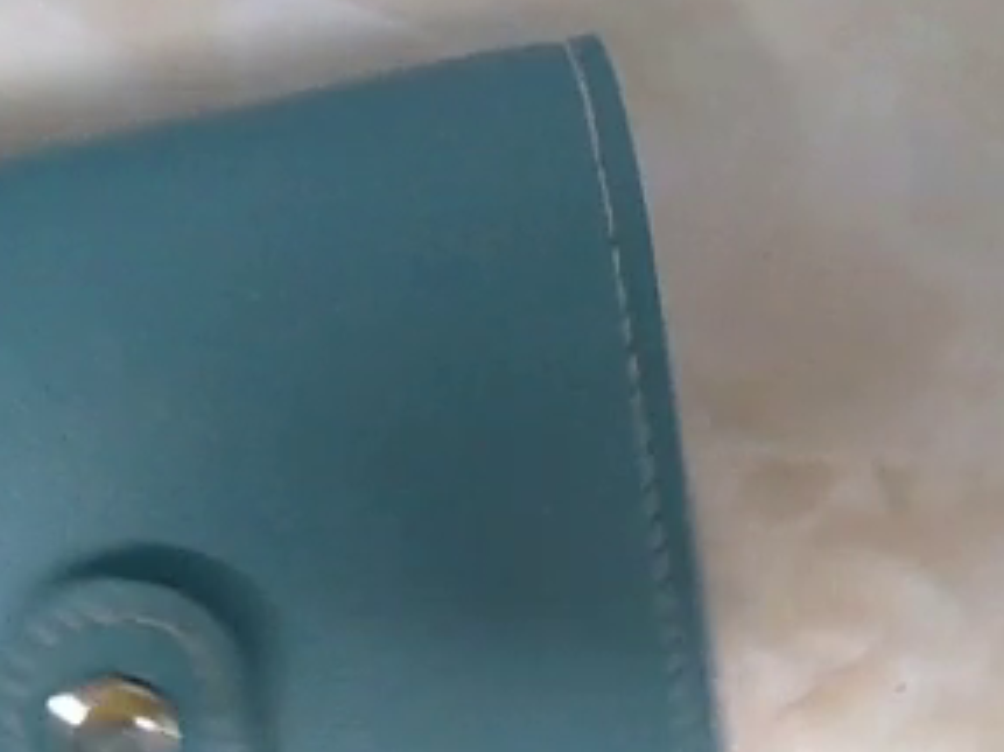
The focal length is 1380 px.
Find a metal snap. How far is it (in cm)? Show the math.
Location: (113, 729)
Edges: (57, 727), (180, 727)
Size in the image = 180 - 57 = 123 px
Actual size ≈ 1.1 cm
Depth = focal length × actual size / size in the image = 1380 × 1.1 / 123 = 12.3 cm
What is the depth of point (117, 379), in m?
0.113
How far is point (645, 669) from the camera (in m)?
0.123
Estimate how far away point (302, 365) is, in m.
0.114
